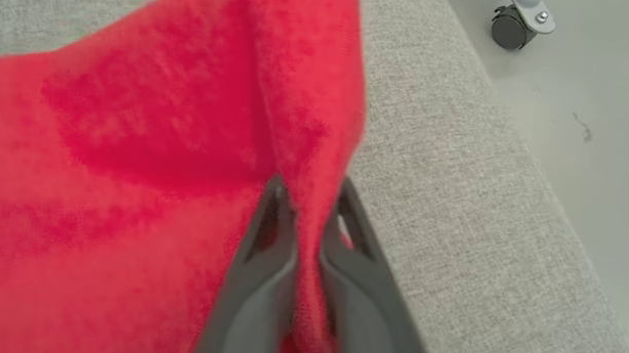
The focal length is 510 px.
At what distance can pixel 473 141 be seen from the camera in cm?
21.5

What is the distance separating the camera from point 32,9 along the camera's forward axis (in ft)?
0.628

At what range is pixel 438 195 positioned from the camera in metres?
0.197

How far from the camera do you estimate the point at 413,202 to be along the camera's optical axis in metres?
0.193

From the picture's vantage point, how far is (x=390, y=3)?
0.246 metres

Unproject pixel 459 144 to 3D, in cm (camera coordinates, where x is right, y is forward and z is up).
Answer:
(6.0, 21.2, 1.3)

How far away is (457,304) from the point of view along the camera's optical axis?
0.179m

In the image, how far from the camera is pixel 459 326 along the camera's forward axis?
17.5 cm

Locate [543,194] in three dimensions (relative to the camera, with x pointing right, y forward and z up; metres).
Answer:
(0.092, 0.208, -0.007)

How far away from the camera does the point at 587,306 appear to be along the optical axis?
189 mm
